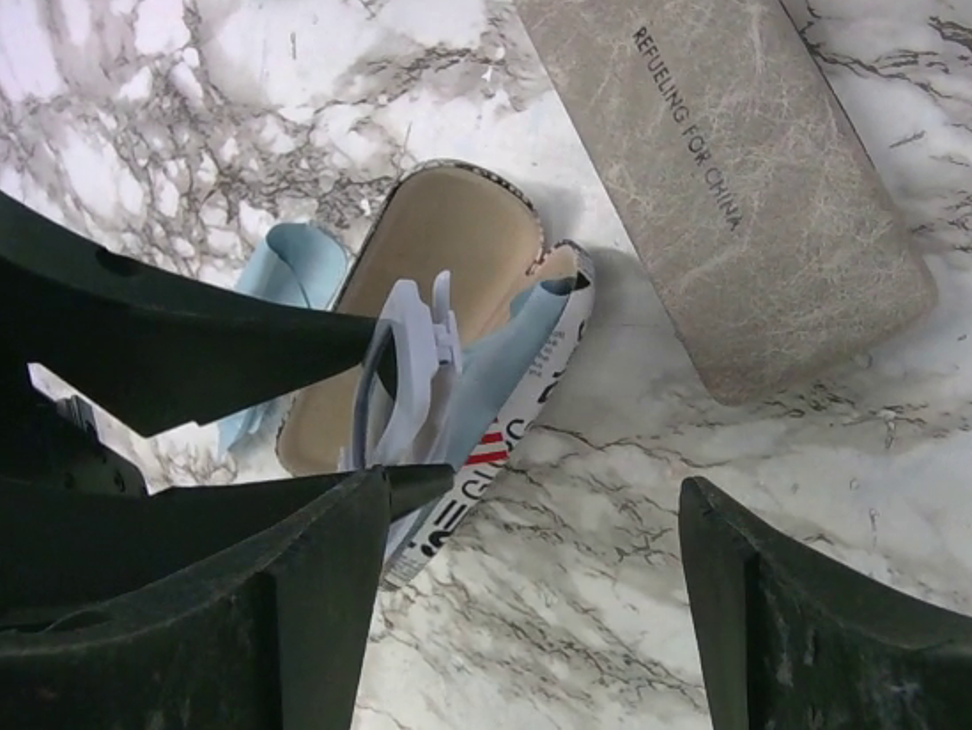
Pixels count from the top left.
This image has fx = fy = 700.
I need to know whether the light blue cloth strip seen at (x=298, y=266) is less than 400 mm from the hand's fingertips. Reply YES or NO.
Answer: YES.
